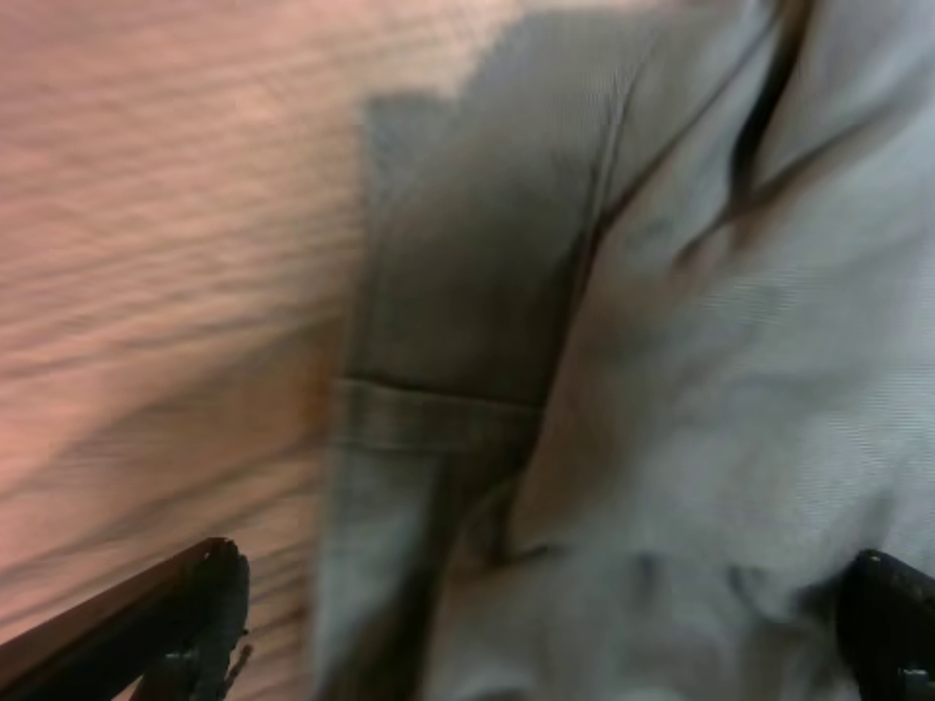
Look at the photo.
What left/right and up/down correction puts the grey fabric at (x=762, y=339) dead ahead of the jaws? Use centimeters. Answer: 4.3 centimetres right / 1.9 centimetres up.
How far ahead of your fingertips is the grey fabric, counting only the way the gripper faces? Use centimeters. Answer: About 4.3 centimetres.
